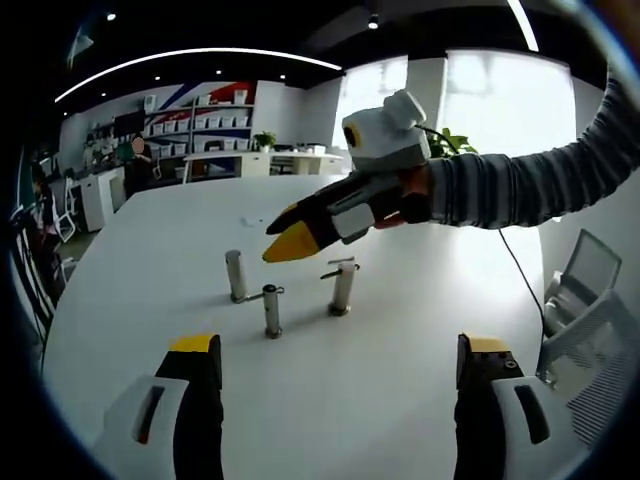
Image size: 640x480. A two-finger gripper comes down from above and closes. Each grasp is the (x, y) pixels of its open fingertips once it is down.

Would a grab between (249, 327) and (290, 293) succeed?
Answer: Yes

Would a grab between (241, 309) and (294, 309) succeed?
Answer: Yes

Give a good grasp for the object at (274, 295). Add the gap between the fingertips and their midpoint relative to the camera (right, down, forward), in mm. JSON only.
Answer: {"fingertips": [[237, 319], [299, 300]], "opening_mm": 69, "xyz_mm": [-64, 65, 197]}

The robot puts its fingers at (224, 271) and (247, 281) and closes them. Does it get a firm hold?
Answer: Yes

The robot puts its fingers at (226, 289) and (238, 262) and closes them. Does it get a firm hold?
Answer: Yes

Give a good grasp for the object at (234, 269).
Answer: [[219, 278], [253, 273]]

